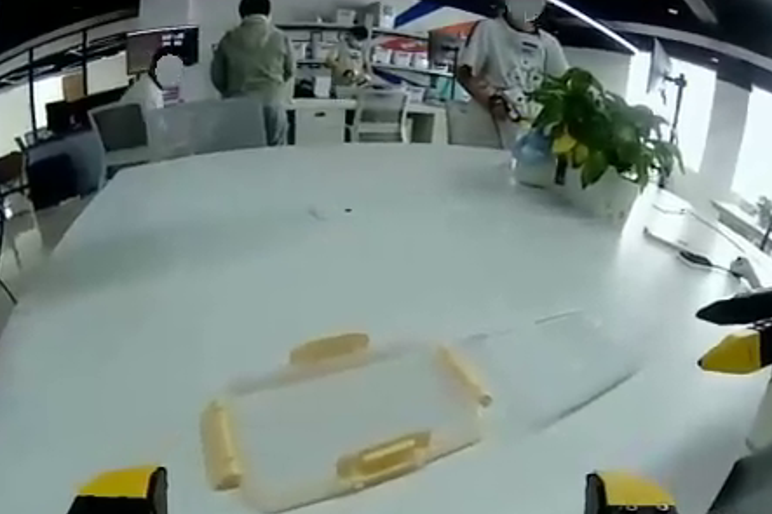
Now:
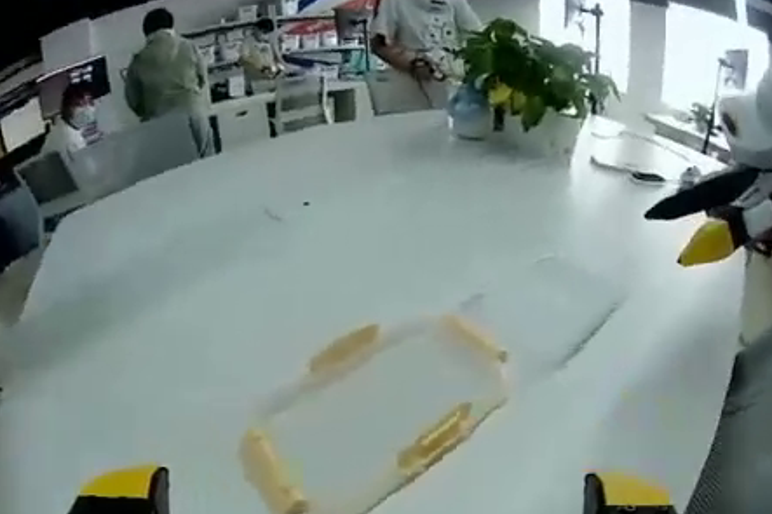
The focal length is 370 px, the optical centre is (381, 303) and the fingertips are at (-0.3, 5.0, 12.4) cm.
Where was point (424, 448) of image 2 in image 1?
[366, 463]
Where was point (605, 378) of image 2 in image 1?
[588, 448]
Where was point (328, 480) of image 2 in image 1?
[272, 467]
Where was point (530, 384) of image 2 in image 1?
[510, 433]
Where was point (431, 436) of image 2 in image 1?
[376, 453]
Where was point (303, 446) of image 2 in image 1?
[259, 429]
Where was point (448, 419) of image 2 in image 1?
[399, 442]
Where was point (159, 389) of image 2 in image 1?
[152, 345]
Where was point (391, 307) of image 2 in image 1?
[390, 322]
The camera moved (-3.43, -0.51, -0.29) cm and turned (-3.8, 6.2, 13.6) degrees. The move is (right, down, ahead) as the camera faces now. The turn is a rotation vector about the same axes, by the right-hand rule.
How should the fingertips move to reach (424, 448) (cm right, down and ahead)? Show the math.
In image 1: (366, 463)
Lens distortion: small
Corrected for the turn = (366, 463) rotated by (3.8, -6.2, -13.6) degrees = (361, 439)
Disparity in x = 361 - 424 = -63 px
Pixels from centre = 361 - 381 = -20 px
Depth = (focal length · move right - pixels from centre · move ahead) / disparity = (370 · (-3.43) - (-20) · (-0.29)) / (-63) = (-1269.1 - 5.8) / (-63) = -1274.9 / (-63) = 20.2 cm
Right of the camera ≈ 2.5 cm
Down from the camera ≈ 8.5 cm
Offset = (right, down, depth) - fingertips = (2.5, 8.5, 20.2) - (-0.3, 5.0, 12.4) = (2.8, 3.5, 7.8) cm
Is that point where the fingertips would close? no
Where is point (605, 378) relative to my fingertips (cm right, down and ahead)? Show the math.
In image 1: (588, 448)
Lens distortion: large, but it mostly cancels out here
Corrected for the turn = (588, 448) rotated by (3.8, -6.2, -13.6) degrees = (558, 370)
Disparity in x = 558 - 605 = -47 px
Pixels from centre = 558 - 381 = 177 px
Depth = (focal length · move right - pixels from centre · move ahead) / disparity = (370 · (-3.43) - 177 · (-0.29)) / (-47) = (-1269.1 - (-51.33)) / (-47) = -1217.77 / (-47) = 25.9 cm
Right of the camera ≈ 18.4 cm
Down from the camera ≈ 6.2 cm
Offset = (right, down, depth) - fingertips = (18.4, 6.2, 25.9) - (-0.3, 5.0, 12.4) = (18.7, 1.2, 13.5) cm
Is that point where the fingertips would close? no
